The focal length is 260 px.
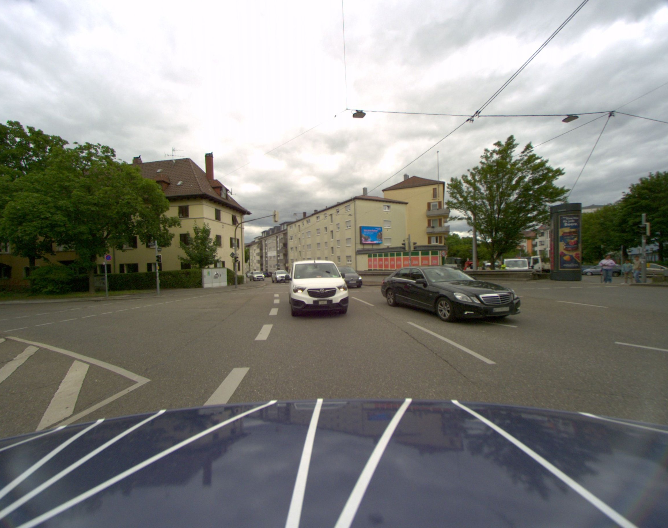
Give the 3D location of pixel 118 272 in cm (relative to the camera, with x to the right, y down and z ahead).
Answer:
(-2347, 90, 2724)

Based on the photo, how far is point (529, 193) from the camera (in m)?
19.1

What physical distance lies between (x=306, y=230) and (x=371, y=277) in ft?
97.6

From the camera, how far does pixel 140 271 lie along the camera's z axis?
2692cm

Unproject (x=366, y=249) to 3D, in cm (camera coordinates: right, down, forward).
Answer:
(473, -211, 3997)

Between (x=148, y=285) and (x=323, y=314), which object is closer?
(x=323, y=314)

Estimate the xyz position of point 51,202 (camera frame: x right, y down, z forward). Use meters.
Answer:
(-17.75, -3.86, 15.59)

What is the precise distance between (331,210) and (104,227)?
35.2 meters

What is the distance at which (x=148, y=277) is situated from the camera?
23.3 meters

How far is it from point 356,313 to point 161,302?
1226 cm

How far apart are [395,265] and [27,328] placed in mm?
32096

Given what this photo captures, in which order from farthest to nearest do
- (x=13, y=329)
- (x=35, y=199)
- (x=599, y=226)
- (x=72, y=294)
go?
(x=599, y=226) > (x=72, y=294) > (x=35, y=199) > (x=13, y=329)

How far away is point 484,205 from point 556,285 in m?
7.59

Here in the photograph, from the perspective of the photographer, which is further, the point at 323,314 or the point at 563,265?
the point at 563,265

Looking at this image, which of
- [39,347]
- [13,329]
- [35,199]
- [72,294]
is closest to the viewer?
[39,347]

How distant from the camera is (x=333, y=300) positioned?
832cm

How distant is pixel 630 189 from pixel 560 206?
36.9 m

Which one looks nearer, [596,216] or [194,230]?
[194,230]

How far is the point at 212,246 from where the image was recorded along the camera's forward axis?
80.8 feet

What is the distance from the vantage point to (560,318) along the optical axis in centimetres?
748

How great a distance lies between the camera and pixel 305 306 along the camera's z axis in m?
7.44

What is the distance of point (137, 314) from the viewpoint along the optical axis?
35.0 ft

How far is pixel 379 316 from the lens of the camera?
8.24 metres
